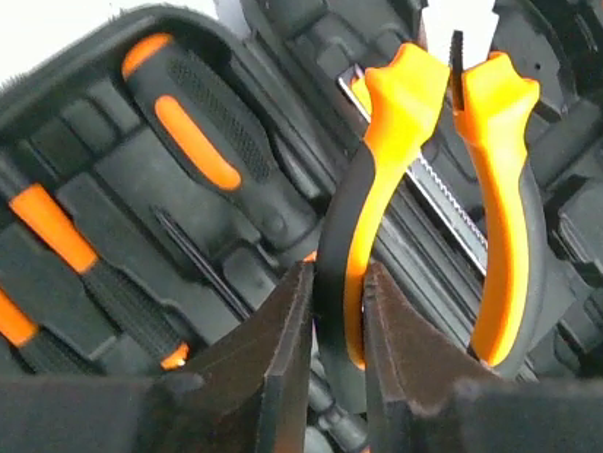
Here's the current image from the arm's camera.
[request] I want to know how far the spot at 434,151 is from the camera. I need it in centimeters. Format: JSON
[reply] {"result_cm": 24.0}
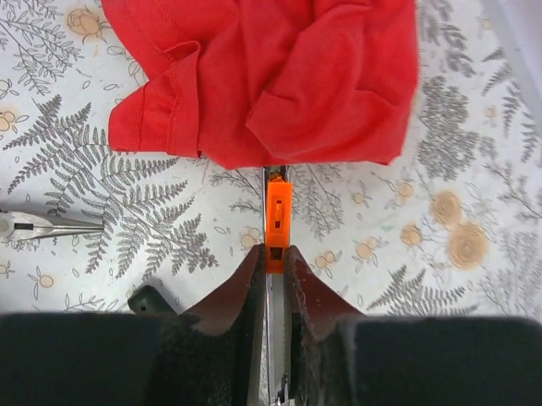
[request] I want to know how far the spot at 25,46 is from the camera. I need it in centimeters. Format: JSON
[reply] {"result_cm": 23.0}
